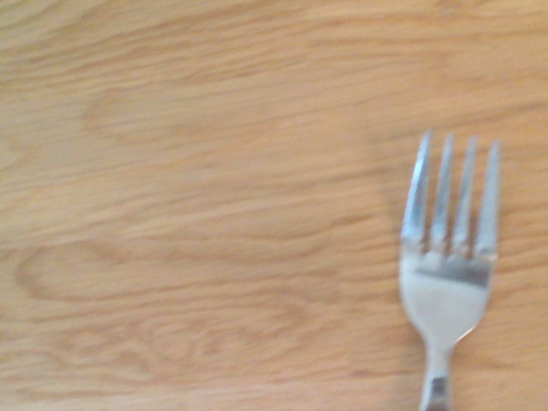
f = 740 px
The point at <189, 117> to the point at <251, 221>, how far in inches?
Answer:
1.6 in
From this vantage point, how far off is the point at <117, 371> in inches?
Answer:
9.4 in
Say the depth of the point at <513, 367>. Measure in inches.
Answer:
8.6 in
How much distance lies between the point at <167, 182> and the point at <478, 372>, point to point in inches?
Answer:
4.4 in
